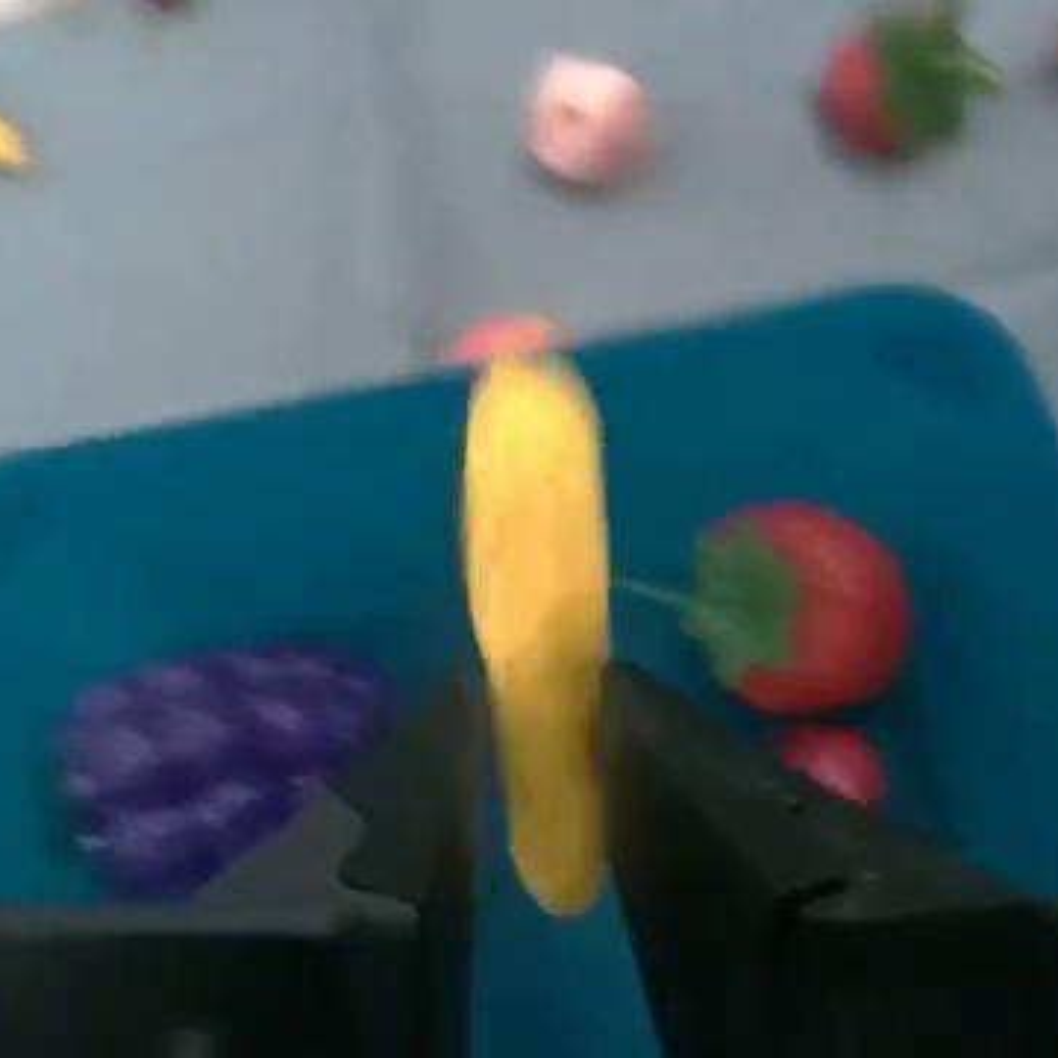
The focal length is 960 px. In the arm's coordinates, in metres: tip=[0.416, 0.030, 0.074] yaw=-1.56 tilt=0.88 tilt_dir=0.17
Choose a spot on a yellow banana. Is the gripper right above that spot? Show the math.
Yellow banana: pixel (530, 662)
Spot straight below the gripper: (539, 697)
Error right in the image ~ 0.000 m
Error up in the image ~ 0.001 m
Image right, in the arm's axes = (cos(yaw), sin(yaw)) = (cos(-1.56), sin(-1.56)) = (0.011, -1.000)
Image up, in the arm's axes = (-sin(yaw), cos(yaw)) = (1.000, 0.011)
Move = error right * image right + error up * image up = 0.000 * (0.011, -1.000) + 0.001 * (1.000, 0.011) = (0.001, 0.000) m
Target = tip + move = (0.416, 0.030) + (0.001, 0.000) = (0.417, 0.030) m
Length of the move = sqrt(0.001**2 + 0.000**2) = 0.001 m
Lined up (within 0.02 m)? 0.001 < 0.02, so yes
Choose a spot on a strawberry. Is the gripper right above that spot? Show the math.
Strawberry: pixel (803, 603)
Spot straight below the gripper: (539, 697)
Error right in the image ~ 0.041 m
Error up in the image ~ 0.032 m
Image right, in the arm's axes = (cos(yaw), sin(yaw)) = (cos(-1.56), sin(-1.56)) = (0.011, -1.000)
Image up, in the arm's axes = (-sin(yaw), cos(yaw)) = (1.000, 0.011)
Move = error right * image right + error up * image up = 0.041 * (0.011, -1.000) + 0.032 * (1.000, 0.011) = (0.032, -0.041) m
Target = tip + move = (0.416, 0.030) + (0.032, -0.041) = (0.448, -0.011) m
Length of the move = sqrt(0.032**2 + (-0.041)**2) = 0.052 m
Lined up (within 0.02 m)? 0.052 >= 0.02, so no
